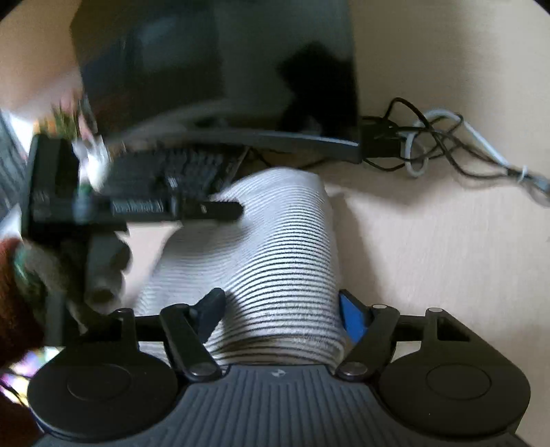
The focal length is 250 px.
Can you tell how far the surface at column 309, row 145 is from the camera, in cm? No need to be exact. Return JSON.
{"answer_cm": 21}
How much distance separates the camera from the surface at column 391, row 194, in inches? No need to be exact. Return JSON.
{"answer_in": 11}
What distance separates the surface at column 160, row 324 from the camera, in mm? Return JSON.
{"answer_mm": 81}
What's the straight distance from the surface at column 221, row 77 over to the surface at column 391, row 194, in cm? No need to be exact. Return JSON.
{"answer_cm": 23}
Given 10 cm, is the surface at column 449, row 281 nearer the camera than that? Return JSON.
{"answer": false}
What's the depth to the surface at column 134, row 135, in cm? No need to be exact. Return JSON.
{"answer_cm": 43}
